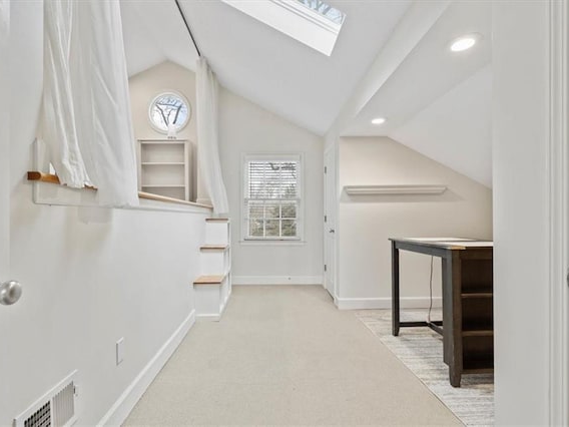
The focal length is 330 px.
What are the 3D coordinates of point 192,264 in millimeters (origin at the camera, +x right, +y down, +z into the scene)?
(-899, 495, 3210)

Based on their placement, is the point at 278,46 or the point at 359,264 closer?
the point at 278,46

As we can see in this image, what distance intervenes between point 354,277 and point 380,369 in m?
1.57

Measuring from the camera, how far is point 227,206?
4.52 meters

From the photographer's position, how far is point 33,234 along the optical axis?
38.4 inches

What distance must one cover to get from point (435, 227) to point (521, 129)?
119 inches

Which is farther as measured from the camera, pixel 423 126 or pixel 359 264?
pixel 359 264

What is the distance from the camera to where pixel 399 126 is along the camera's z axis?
3358 millimetres

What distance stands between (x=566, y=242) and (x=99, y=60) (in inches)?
60.3

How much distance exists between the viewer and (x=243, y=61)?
11.8 ft

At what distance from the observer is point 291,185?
199 inches

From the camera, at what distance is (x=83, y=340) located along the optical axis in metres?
1.26

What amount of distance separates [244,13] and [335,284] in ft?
9.56

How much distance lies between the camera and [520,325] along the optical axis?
902 millimetres

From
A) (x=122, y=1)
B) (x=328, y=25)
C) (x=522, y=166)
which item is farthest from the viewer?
(x=122, y=1)

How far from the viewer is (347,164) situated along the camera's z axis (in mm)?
3720

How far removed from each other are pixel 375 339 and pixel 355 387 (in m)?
0.88

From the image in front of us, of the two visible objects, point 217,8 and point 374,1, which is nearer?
point 374,1

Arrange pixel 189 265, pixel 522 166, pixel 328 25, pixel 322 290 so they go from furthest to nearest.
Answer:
pixel 322 290 > pixel 189 265 > pixel 328 25 > pixel 522 166

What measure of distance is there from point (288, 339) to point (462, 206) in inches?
95.8

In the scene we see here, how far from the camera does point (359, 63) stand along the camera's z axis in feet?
8.20

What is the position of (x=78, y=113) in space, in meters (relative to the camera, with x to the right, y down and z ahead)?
(-0.73, -0.35, 1.15)

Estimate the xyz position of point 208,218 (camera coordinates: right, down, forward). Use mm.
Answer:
(-966, 57, 4182)
